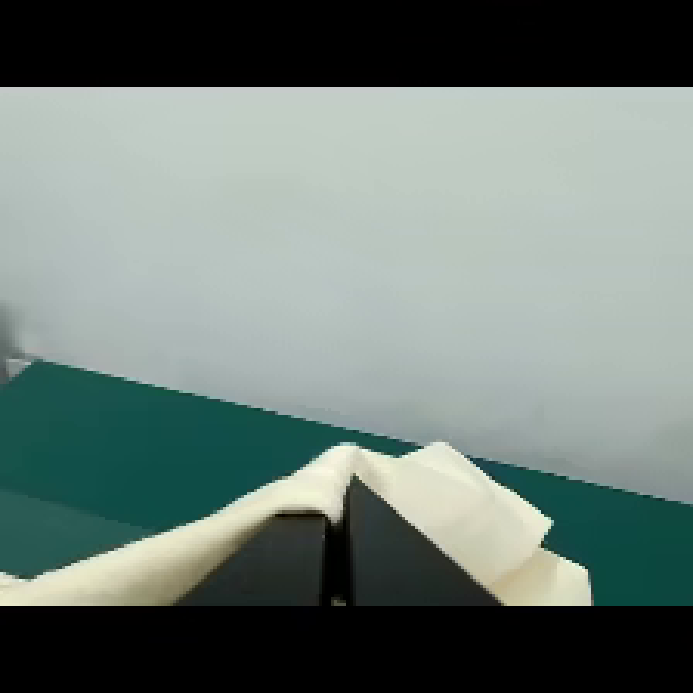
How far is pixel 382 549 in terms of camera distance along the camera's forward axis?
0.12 m

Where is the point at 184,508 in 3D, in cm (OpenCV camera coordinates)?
(-17.5, 18.5, 105.9)

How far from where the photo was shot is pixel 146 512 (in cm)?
105.4

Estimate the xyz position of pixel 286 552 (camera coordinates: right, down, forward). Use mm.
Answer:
(-3, 29, 123)

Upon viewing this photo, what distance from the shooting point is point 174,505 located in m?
1.07

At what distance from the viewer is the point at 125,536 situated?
1.01 m

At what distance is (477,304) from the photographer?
96.9cm

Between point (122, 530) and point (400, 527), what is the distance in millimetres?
949

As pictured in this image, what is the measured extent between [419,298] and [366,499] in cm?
86.7

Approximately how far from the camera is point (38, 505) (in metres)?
1.06

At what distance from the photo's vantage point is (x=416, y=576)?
112mm

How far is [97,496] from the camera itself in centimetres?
108.0

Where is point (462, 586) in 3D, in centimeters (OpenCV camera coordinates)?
(2.5, 3.1, 10.8)

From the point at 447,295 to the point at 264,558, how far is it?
89.2 cm

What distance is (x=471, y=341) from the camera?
3.299 ft

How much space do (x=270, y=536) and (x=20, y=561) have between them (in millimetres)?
946
